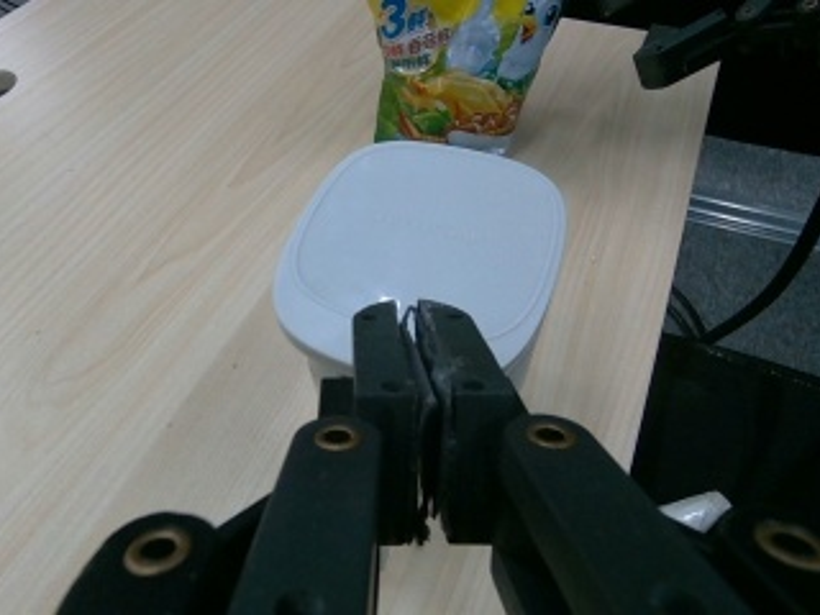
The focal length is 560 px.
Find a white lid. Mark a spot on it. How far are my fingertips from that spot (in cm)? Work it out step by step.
Where the fingertips would meet: pixel (411, 344), depth ≈ 11.4 cm
White lid: pixel (424, 231), depth ≈ 16.0 cm
Forward = object depth - fingertip depth = 16.0 - 11.4 = 4.6 cm
Right of the fingertips ≈ 0.8 cm
Down from the fingertips ≈ -2.9 cm
Distance = √(forward² + right² + down²) = √(4.6² + 0.8² + (-2.9)²) = 5.5 cm
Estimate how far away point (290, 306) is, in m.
0.146
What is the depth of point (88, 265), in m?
0.318
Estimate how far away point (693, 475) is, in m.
0.348
